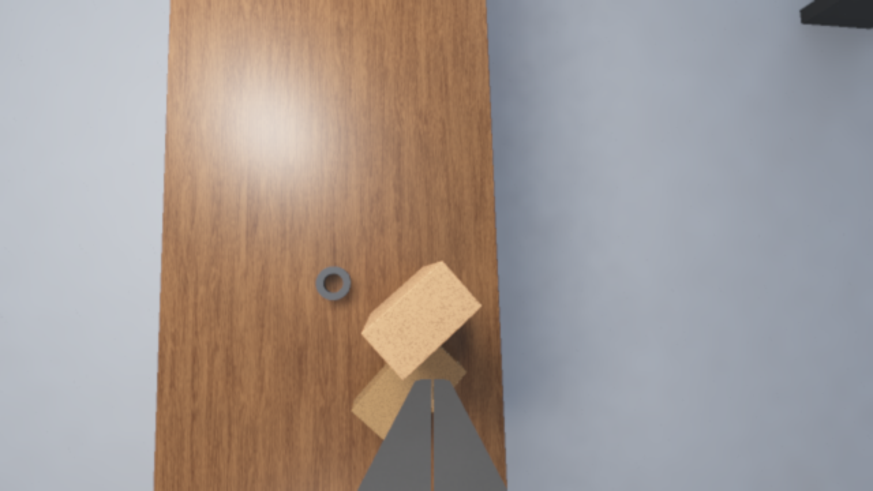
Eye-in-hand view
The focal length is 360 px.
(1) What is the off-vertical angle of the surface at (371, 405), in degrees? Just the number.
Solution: 90
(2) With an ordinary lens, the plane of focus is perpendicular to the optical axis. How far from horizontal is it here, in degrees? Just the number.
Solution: 9
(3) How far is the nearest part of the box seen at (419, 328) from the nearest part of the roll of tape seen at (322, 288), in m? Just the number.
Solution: 0.052
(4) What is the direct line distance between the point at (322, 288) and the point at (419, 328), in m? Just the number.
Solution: 0.256
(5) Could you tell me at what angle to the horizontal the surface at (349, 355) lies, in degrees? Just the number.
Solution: 0
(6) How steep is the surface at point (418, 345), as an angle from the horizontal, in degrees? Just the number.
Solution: 0
